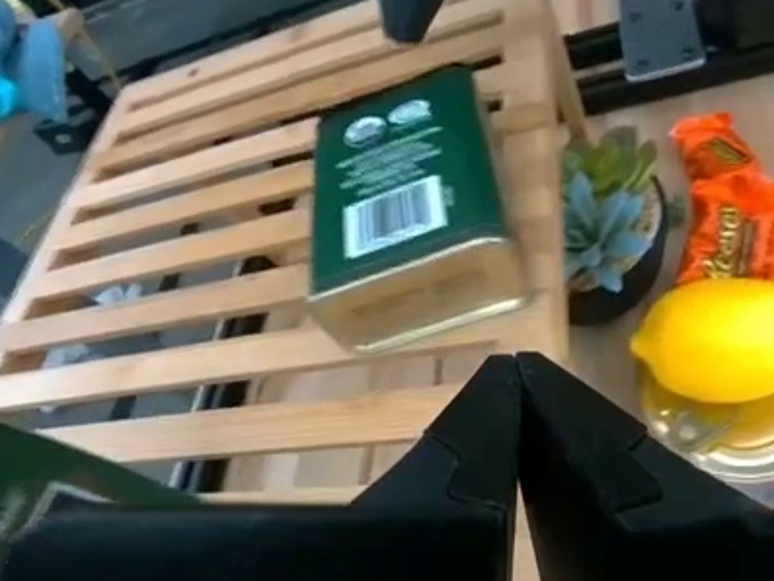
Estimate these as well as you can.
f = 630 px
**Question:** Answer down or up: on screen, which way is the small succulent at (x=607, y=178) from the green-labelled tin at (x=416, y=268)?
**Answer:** up

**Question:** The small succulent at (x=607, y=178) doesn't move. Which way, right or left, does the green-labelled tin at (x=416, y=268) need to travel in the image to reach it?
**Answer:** right

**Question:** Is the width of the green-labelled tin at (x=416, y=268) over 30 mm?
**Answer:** Yes

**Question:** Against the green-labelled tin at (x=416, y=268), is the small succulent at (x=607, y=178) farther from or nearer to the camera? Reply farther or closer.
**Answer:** farther

